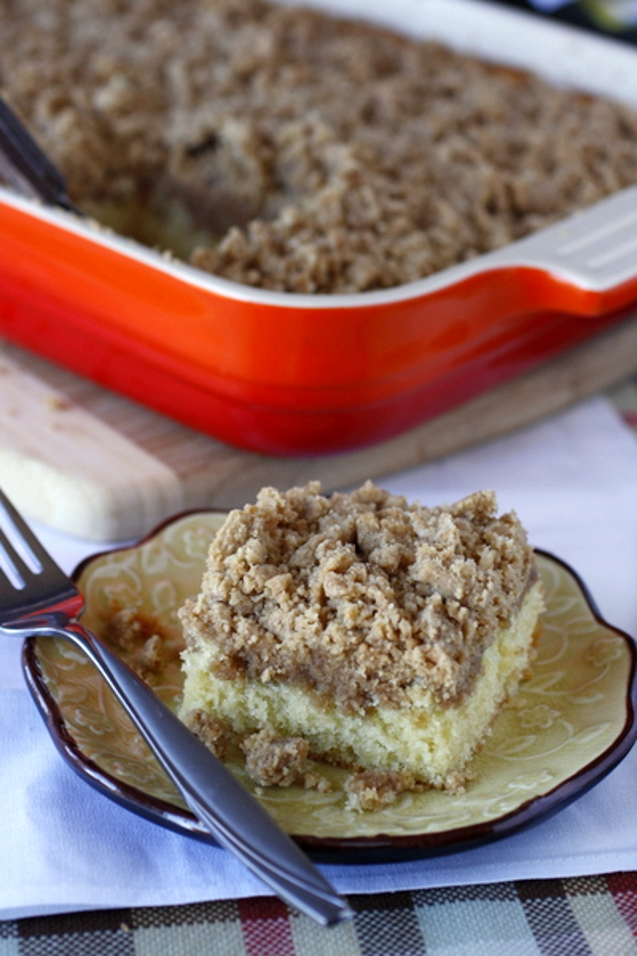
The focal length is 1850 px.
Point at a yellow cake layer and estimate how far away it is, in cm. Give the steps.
Pixel: (382, 727)
Edges: (182, 714), (516, 689)
Span in the image = sqrt((516 - 182)^2 + (714 - 689)^2) = 335 px
Physical span ≈ 8.0 cm
Distance = focal length * physical span / span in the image = 1850 * 8.0 / 335 = 44.2 cm
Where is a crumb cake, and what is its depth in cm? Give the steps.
Pixel: (359, 636)
Edges: (187, 671), (540, 598)
Span in the image = sqrt((540 - 187)^2 + (671 - 598)^2) = 360 px
Physical span ≈ 8.6 cm
Distance = focal length * physical span / span in the image = 1850 * 8.6 / 360 = 44.2 cm
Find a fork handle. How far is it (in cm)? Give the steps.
Pixel: (204, 781)
Edges: (51, 612), (338, 921)
Span in the image = sqrt((338 - 51)^2 + (921 - 612)^2) = 422 px
Physical span ≈ 9.0 cm
Distance = focal length * physical span / span in the image = 1850 * 9.0 / 422 = 39.5 cm
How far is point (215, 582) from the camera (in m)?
0.44
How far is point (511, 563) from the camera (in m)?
0.46
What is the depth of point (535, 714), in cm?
46.1
